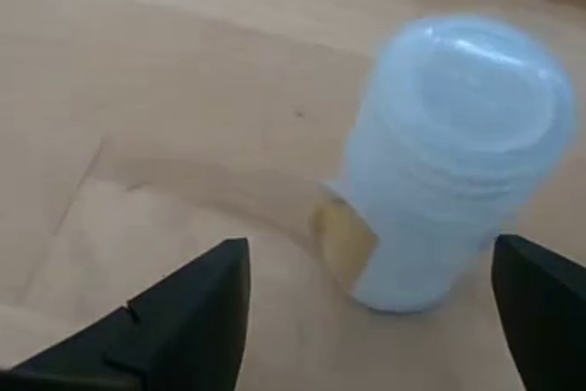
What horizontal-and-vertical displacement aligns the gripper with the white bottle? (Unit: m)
0.007 m to the right; 0.029 m up.
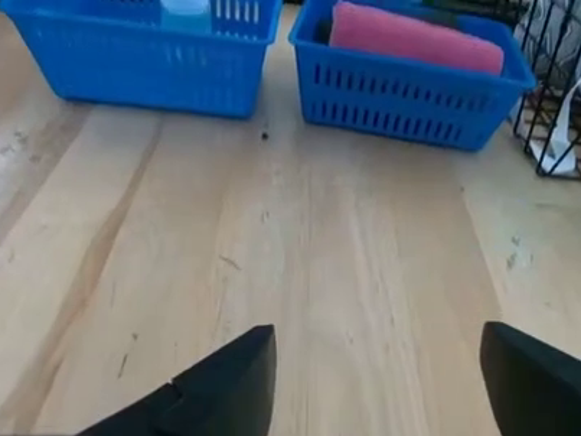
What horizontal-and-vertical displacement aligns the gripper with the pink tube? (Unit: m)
0.038 m to the right; 0.086 m up.
